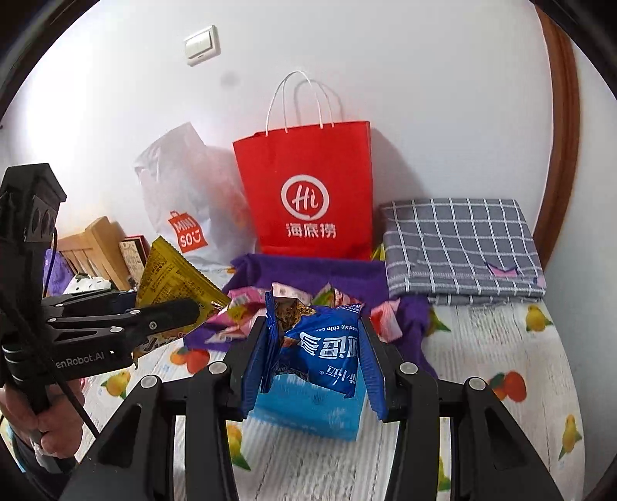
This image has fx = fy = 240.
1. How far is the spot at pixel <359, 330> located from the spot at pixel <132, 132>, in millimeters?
Estimated: 780 mm.
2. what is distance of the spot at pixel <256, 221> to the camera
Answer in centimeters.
Roughly 45.0 cm from the viewpoint.
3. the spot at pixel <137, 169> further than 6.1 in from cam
Yes.
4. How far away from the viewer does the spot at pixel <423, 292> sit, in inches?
Roughly 13.4 in from the viewpoint.
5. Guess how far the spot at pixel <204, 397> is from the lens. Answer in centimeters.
I'd estimate 6.1 cm.
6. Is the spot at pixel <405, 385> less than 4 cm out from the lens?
No.
